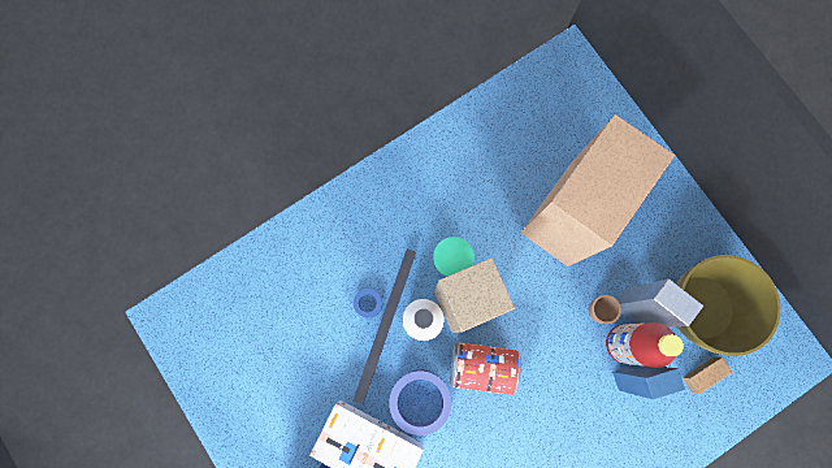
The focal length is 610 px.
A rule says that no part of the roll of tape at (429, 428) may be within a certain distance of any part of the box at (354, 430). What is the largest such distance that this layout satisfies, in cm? 1
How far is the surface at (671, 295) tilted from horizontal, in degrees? 0
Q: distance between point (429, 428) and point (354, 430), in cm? 12
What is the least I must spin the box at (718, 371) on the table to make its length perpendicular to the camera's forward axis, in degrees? 31
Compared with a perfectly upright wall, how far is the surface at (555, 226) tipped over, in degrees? 0
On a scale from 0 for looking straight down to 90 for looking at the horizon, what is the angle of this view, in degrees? 10
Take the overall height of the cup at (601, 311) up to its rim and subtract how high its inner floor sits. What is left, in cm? 4
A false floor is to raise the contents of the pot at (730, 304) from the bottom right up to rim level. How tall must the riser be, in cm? 10
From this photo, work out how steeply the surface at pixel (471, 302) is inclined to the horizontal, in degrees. 0
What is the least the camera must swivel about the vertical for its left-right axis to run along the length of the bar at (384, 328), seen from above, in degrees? 71
